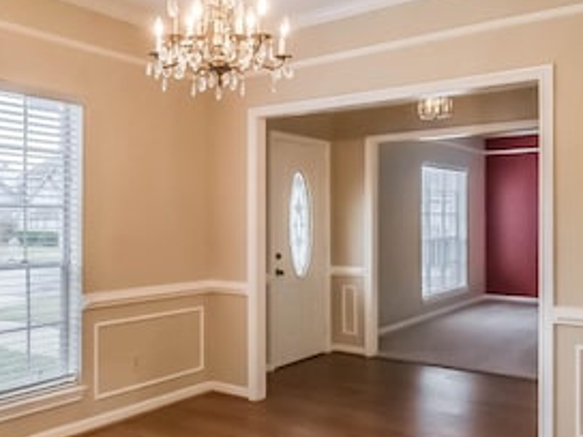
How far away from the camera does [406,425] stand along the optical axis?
4412 mm

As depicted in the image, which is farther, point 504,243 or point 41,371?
point 504,243

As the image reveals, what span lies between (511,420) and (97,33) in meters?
4.00

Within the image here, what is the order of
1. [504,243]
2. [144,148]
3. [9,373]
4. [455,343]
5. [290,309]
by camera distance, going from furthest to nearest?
[504,243] → [455,343] → [290,309] → [144,148] → [9,373]

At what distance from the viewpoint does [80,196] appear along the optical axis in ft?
13.0

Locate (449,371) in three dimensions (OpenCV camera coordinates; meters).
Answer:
(1.45, 1.47, 6.04)

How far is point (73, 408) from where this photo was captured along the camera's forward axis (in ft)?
12.8

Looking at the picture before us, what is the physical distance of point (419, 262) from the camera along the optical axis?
8784 millimetres

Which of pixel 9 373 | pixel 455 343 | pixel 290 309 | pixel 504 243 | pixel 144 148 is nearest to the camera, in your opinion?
pixel 9 373

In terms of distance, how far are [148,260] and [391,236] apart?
4.15 metres

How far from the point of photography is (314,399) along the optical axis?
16.4 feet

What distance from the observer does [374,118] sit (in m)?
6.68

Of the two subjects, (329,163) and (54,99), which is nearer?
(54,99)

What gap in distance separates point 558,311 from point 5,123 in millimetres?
3448

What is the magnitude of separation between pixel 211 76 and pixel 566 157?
224cm

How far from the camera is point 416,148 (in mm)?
8855

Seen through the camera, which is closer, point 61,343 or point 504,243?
point 61,343

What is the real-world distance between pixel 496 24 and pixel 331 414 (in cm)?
287

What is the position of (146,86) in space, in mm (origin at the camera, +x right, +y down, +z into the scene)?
(-1110, -993, 4528)

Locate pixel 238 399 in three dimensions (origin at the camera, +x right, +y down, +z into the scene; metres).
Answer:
(-0.45, 1.48, 4.89)

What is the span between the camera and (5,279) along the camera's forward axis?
11.5 feet

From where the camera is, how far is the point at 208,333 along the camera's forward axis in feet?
16.7

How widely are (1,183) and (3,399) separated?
1321 mm
